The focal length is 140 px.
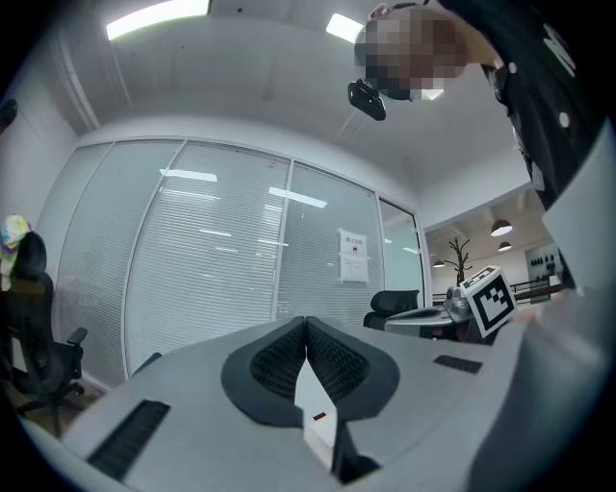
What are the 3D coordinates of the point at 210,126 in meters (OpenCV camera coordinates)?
(-0.968, -1.231, 1.084)

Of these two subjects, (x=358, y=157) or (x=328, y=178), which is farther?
(x=358, y=157)

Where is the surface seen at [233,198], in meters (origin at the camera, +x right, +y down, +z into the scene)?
(-0.543, -0.361, 1.018)

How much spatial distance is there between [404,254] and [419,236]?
0.546 m

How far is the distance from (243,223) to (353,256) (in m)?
0.955

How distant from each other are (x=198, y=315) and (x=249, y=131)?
67.48 inches

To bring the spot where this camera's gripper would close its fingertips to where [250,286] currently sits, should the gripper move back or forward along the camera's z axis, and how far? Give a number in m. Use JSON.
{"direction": "forward", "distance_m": 0.801}

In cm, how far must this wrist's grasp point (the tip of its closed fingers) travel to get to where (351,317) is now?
120.9

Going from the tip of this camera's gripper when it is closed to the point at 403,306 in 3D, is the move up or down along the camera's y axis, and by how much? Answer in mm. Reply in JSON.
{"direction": "down", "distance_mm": 295}

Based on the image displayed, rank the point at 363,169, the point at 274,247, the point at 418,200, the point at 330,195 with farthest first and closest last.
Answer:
the point at 418,200, the point at 363,169, the point at 330,195, the point at 274,247

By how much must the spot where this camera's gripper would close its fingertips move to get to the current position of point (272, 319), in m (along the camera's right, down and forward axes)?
(-0.219, 0.441, 0.786)

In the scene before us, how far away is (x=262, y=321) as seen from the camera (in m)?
0.876

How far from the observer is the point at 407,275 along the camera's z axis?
1.563 meters

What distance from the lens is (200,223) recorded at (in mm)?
889

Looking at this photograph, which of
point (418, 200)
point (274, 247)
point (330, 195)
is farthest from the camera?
point (418, 200)

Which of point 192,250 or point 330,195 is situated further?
point 330,195

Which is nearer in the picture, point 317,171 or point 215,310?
point 215,310

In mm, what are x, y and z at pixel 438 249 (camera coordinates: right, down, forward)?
(2397, 69, 2065)

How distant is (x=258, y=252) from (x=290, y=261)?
0.238m

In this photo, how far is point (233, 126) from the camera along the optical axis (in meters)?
1.179

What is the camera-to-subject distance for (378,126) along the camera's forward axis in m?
1.668

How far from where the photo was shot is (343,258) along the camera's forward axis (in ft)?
4.008

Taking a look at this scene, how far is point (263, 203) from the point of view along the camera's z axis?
1.096m

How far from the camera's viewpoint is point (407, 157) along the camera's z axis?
1970 millimetres

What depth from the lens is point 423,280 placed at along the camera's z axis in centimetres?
167.4

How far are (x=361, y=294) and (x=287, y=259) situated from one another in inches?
28.63

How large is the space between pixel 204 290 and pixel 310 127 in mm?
2113
